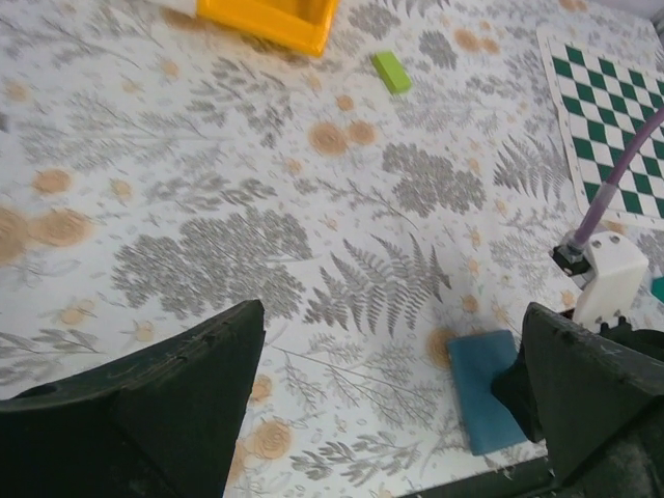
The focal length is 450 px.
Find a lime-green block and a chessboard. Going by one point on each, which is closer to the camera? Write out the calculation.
Lime-green block: pixel (386, 62), depth ≈ 51.2 cm
Chessboard: pixel (609, 93), depth ≈ 71.9 cm
Comparison: 51.2 < 71.9
Closer: lime-green block
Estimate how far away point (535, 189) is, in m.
0.562
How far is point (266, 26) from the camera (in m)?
0.424
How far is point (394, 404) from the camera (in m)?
0.386
